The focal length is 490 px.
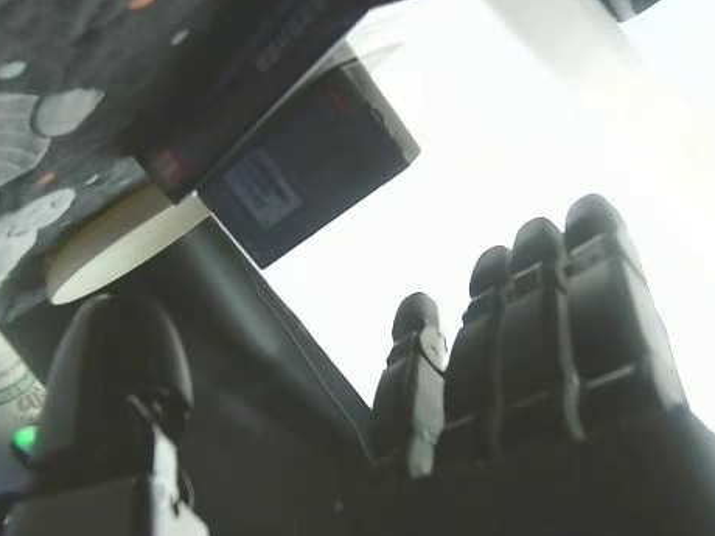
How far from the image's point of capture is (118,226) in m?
0.297

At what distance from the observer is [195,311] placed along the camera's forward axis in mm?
714

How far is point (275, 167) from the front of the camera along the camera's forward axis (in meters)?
0.230

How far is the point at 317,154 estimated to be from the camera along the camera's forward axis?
22.3 centimetres

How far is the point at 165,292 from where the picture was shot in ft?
2.345

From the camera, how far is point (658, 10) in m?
0.270

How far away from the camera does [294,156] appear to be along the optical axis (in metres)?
0.226

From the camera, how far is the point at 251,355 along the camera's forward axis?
713 mm

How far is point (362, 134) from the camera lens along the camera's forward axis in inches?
8.43
